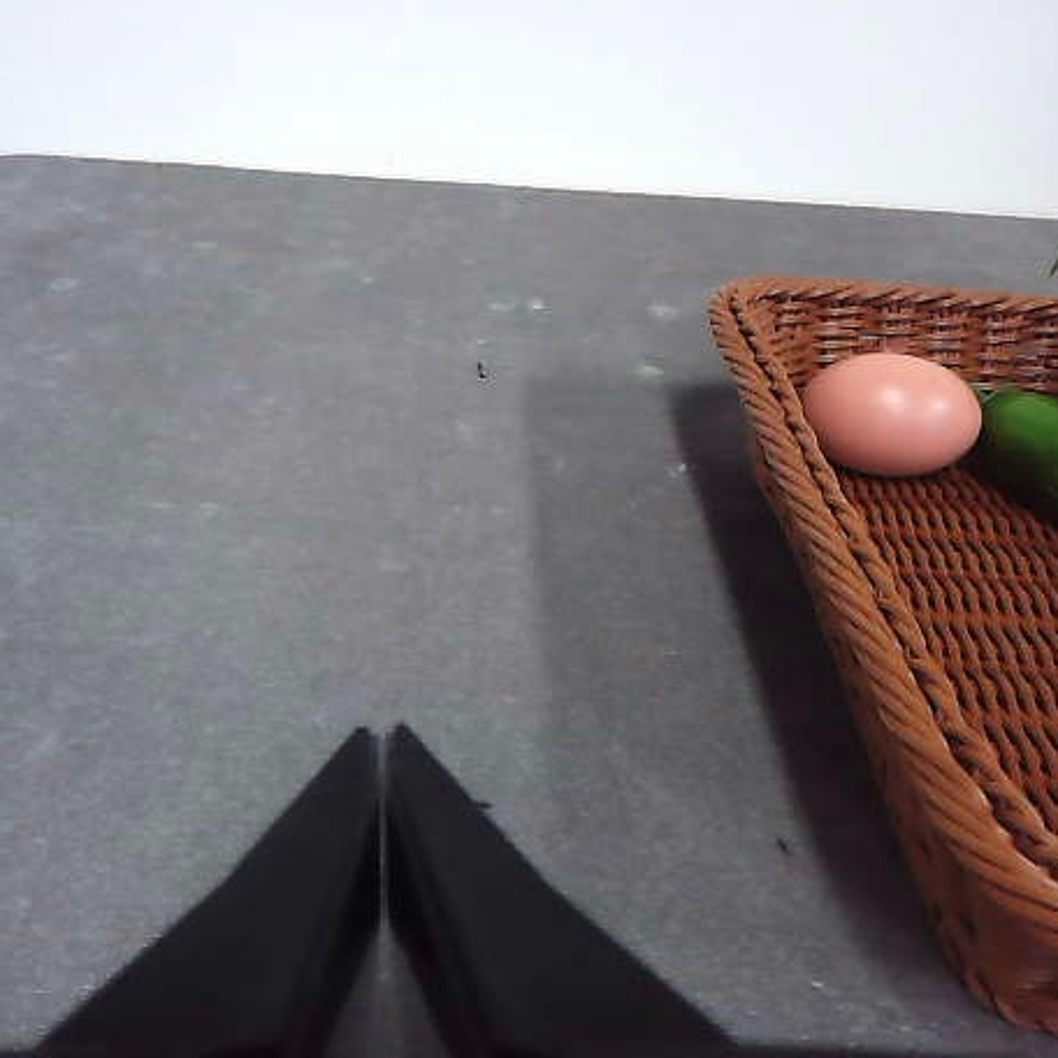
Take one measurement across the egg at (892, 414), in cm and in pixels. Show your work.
Real span ≈ 4.4 cm
Edge pixels: (892, 353), (892, 474)
Apparent span = 474 - 353 = 121 px
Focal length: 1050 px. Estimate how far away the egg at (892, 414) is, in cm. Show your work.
Depth = focal length · real span / apparent span = 1050 · 4.4 / 121 = 38.2 cm
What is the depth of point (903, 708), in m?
0.211
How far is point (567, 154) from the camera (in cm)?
70.3
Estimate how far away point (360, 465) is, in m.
0.399
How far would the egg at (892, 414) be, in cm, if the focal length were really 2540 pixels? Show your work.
Depth = focal length · real span / apparent span = 2540 · 4.4 / 121 = 92.4 cm
